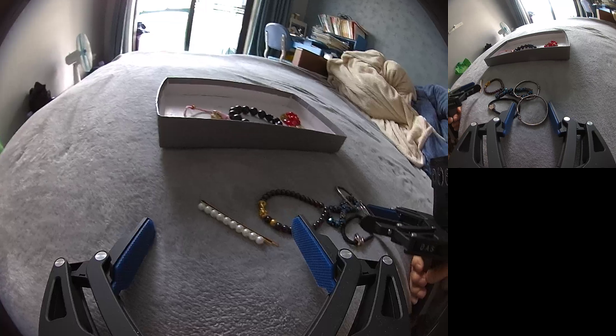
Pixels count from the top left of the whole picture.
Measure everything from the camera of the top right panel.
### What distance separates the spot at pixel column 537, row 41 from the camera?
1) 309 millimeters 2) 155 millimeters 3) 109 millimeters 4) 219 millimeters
1

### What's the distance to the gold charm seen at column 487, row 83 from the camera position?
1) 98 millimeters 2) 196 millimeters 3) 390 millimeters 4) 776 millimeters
2

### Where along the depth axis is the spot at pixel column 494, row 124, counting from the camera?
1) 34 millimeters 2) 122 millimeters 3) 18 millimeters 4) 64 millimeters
4

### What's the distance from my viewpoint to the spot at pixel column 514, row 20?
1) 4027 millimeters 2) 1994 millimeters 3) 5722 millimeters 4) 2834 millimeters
2

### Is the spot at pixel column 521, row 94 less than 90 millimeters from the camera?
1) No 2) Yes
1

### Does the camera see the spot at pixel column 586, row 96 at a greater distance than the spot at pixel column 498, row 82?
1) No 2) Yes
1

